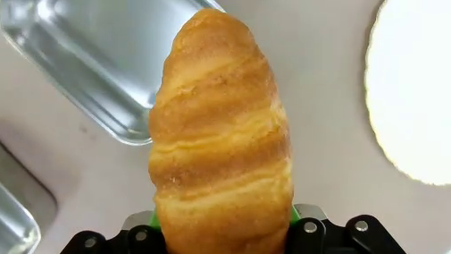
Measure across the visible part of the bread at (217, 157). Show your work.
Physical size ≈ 4.8 cm
Endpoints: (149, 161), (290, 154)
Apparent size = √((290 - 149)² + (161 - 154)²) = 141 px
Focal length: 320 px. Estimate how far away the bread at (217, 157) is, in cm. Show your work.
Depth = focal length × physical size / apparent size = 320 × 4.8 / 141 = 10.9 cm
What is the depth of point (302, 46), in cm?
26.1
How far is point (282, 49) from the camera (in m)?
0.264
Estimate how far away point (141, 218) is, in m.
0.119
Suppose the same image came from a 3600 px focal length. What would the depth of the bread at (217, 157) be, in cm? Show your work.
Depth = focal length × physical size / apparent size = 3600 × 4.8 / 141 = 122.6 cm
